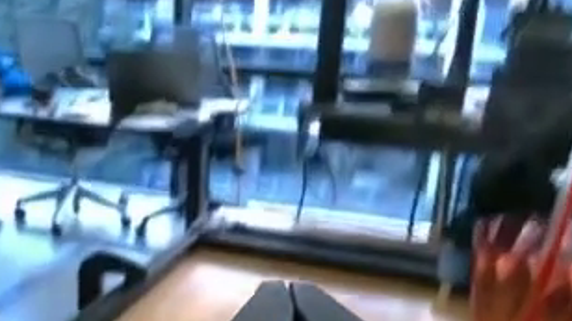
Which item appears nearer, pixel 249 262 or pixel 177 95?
pixel 249 262

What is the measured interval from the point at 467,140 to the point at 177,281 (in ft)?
1.835

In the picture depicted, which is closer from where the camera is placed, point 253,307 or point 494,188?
point 253,307

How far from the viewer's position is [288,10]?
350.7cm

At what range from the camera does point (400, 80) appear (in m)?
1.238

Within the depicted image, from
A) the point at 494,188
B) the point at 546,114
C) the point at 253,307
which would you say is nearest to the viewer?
the point at 253,307

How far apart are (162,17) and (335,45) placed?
2.739 m

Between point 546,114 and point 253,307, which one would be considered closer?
point 253,307

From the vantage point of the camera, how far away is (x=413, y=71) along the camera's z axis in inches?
63.06

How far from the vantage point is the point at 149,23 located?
3702mm

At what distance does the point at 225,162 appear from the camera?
109.58 inches

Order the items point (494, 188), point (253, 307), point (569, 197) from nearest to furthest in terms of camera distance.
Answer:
point (253, 307)
point (569, 197)
point (494, 188)

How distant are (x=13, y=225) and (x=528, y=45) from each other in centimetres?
325.6

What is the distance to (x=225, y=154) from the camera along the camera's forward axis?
2762 mm

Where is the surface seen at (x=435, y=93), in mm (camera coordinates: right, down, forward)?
(265, -118, 1136)

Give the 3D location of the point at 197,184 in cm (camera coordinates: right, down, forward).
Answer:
(-36.6, 10.0, 243.8)

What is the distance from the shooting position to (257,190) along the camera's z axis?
3.477 metres

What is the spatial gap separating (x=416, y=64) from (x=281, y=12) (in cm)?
205.9

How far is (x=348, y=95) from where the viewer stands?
3.971 feet

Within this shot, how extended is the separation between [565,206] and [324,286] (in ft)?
1.156

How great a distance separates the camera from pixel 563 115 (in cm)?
52.4

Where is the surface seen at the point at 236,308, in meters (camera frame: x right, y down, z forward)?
(-0.052, 0.155, 0.616)

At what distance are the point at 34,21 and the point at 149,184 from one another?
1.109 metres
